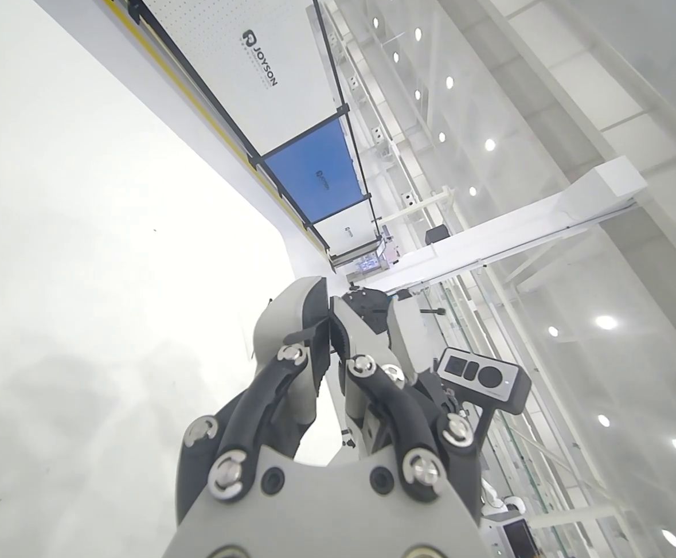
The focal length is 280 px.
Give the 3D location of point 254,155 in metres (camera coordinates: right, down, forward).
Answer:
(-0.783, -1.154, 2.493)

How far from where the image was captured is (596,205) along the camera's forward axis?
7.163 ft

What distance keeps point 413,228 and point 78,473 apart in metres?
5.17

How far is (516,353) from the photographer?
4.37 meters

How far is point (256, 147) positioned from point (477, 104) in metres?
3.13

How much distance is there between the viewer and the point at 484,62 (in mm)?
3520

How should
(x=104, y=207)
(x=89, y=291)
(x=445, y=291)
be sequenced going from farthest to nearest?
(x=445, y=291), (x=104, y=207), (x=89, y=291)

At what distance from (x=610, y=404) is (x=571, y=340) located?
814mm

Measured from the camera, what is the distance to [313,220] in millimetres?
3621

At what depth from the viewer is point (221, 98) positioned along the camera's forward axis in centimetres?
196.6

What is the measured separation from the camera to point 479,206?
4.31 metres

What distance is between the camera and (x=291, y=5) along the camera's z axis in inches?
64.52

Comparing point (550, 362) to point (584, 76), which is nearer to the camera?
point (584, 76)

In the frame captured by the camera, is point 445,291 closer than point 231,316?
No

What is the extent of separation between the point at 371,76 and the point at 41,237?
6772 mm

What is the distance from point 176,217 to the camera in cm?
35.2

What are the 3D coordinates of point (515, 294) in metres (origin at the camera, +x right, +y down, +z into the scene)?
(2.791, 0.245, 4.286)

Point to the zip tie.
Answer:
[309,334]
